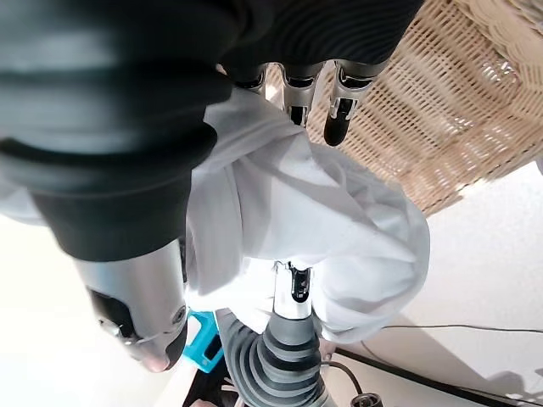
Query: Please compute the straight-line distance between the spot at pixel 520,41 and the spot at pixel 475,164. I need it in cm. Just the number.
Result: 11
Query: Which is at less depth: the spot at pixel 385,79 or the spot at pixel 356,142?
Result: spot at pixel 385,79
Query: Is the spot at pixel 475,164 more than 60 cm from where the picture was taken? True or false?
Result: false
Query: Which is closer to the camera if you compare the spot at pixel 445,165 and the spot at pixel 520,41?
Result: spot at pixel 520,41
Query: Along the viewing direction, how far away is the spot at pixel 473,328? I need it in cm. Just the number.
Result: 56
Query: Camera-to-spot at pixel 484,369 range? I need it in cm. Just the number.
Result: 62
